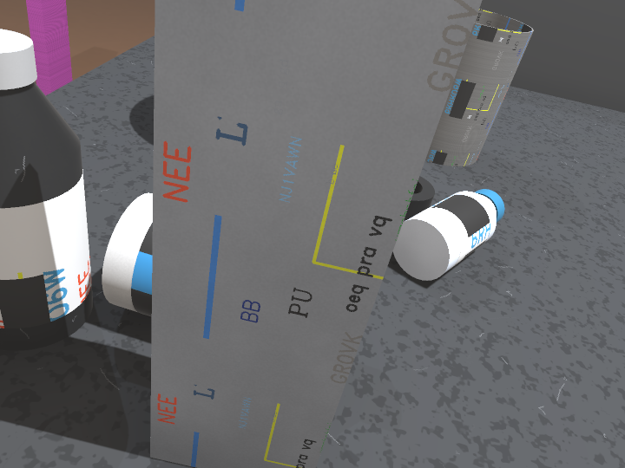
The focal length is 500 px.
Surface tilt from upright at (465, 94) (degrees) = 1
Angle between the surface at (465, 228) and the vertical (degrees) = 49
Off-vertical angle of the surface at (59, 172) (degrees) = 0
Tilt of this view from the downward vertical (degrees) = 56
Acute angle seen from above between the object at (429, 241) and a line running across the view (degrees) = 47
